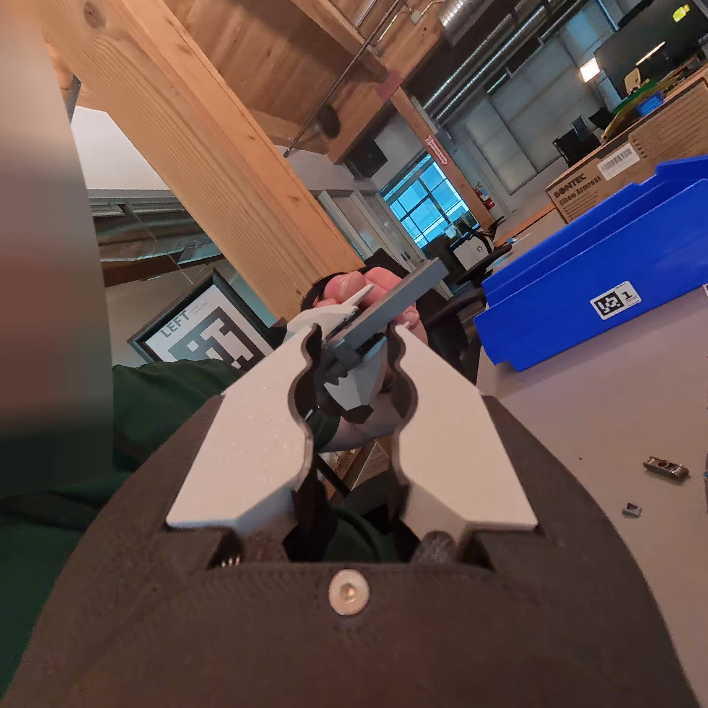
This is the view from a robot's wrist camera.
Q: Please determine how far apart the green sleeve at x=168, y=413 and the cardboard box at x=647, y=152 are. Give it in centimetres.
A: around 94.7 centimetres
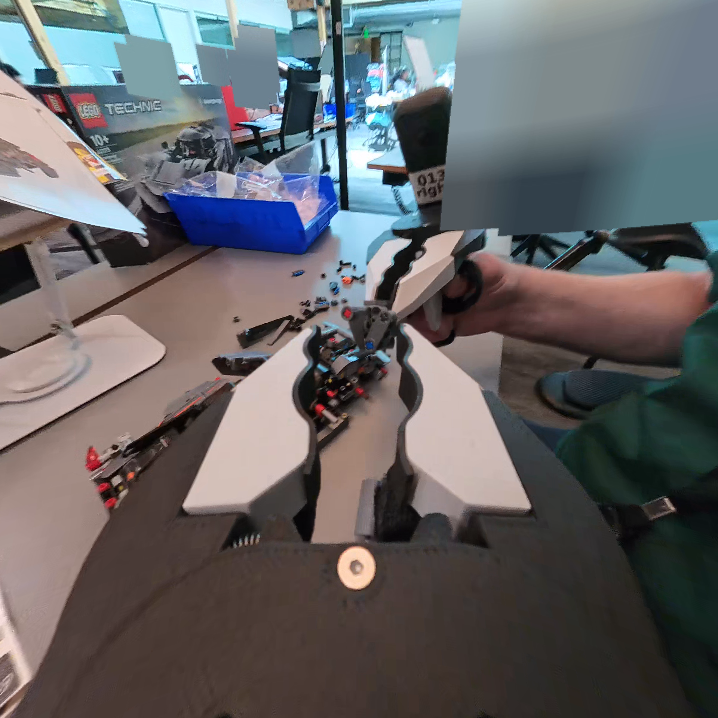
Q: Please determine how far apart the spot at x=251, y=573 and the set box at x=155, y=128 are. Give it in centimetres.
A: around 77.7 centimetres
